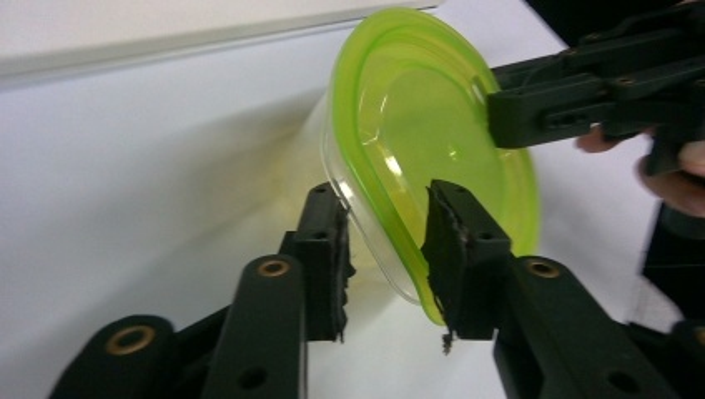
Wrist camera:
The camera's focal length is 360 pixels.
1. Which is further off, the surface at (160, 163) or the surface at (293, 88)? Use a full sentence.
Of the two, the surface at (160, 163) and the surface at (293, 88), the farther is the surface at (293, 88).
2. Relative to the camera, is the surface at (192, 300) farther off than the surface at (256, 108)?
no
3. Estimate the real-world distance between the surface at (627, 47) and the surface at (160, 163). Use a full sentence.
From the surface at (627, 47) to the surface at (160, 163) it is 209 millimetres.
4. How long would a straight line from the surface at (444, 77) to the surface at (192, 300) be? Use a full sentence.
A straight line from the surface at (444, 77) to the surface at (192, 300) would be 126 millimetres long.
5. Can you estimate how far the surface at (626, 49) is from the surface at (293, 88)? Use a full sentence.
As the crow flies, the surface at (293, 88) to the surface at (626, 49) is 159 millimetres.
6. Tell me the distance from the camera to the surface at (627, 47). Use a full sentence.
The depth of the surface at (627, 47) is 161 millimetres.
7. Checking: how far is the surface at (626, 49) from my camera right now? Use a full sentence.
The range from the camera to the surface at (626, 49) is 162 millimetres.
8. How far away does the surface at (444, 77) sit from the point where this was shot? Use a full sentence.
Relative to the camera, the surface at (444, 77) sits at a depth of 143 millimetres.
